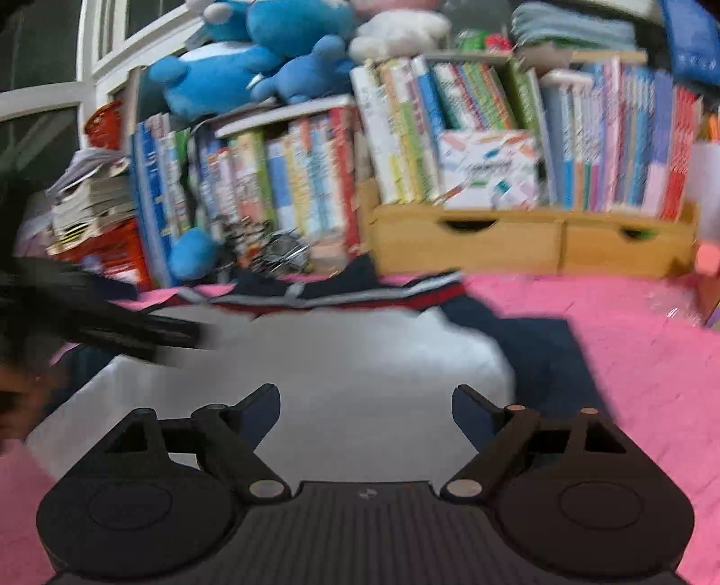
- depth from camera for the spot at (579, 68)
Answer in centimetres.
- 28.7 cm
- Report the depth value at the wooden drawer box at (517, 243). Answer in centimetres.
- 36.8 cm
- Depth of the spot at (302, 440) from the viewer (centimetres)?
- 18.8 cm
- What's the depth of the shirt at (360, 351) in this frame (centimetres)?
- 24.0 cm
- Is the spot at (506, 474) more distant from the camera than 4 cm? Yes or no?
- yes
